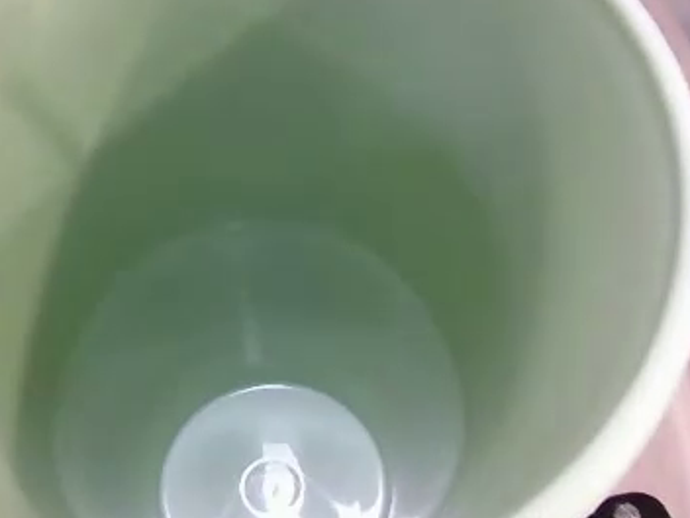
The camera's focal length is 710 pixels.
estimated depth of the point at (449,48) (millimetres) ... 117
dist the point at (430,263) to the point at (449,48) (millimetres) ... 49
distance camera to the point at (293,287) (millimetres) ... 167
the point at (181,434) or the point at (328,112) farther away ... point at (181,434)
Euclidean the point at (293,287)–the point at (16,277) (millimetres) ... 65
